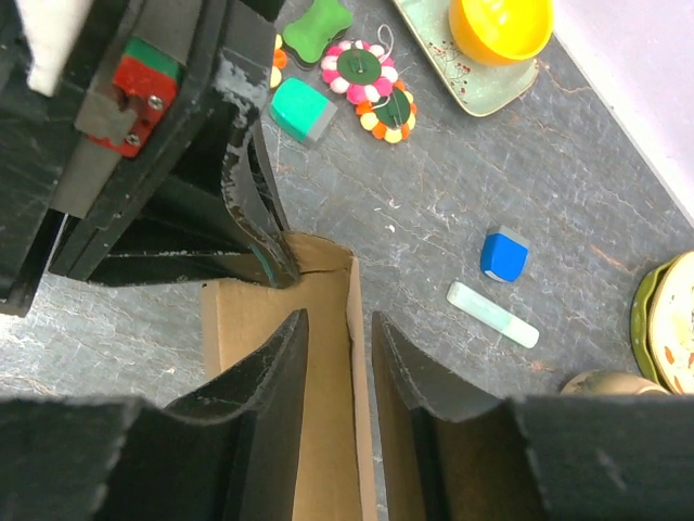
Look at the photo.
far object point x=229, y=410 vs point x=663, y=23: point x=663, y=23
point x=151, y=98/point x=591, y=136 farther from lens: point x=591, y=136
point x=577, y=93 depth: 20.9 inches
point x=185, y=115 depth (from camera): 2.8 inches
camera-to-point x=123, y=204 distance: 3.5 inches
